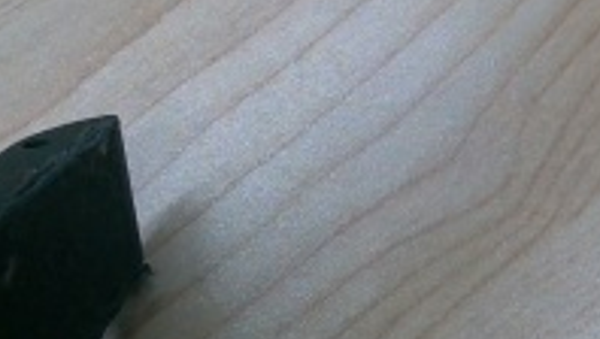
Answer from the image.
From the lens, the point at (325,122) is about one hundred millimetres away.
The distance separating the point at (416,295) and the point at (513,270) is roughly fourteen millimetres.
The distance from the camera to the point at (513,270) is eighty-eight millimetres.
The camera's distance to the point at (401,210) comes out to ninety-four millimetres.
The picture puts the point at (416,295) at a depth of eighty-nine millimetres.
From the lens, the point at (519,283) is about eighty-eight millimetres away.
